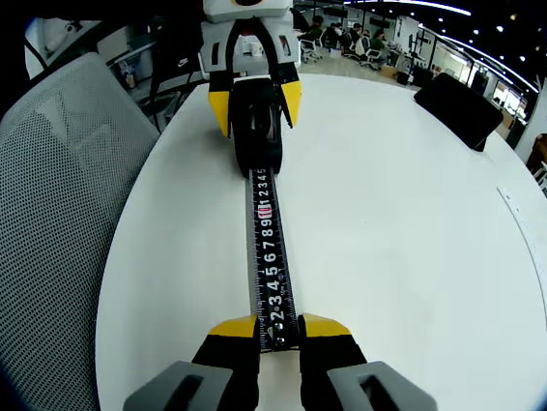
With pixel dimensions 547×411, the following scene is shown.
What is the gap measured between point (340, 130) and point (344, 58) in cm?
547.8

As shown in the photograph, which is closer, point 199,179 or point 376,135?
point 199,179

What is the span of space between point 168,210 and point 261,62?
983mm

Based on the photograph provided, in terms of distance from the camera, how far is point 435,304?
11.4 cm

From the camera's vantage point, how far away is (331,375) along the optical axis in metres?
0.049

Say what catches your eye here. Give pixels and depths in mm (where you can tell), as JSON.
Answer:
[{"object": "grey mesh chair", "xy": [44, 234]}, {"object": "black tape measure case", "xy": [254, 123], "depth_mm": 165}]

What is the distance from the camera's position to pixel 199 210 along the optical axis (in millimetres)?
180

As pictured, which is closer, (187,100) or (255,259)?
(255,259)

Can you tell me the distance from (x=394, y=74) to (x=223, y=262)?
4865mm

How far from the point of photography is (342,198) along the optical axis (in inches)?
7.29

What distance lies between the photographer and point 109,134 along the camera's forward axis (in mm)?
193

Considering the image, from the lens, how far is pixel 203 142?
0.831ft

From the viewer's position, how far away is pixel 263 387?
90 millimetres

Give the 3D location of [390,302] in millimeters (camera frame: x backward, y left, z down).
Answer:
(-122, -88, 70)

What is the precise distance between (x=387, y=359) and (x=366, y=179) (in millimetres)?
172

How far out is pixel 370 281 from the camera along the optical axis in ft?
0.439

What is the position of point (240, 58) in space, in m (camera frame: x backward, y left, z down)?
(-0.908, 0.181, -0.814)

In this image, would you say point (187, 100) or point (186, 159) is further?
point (187, 100)
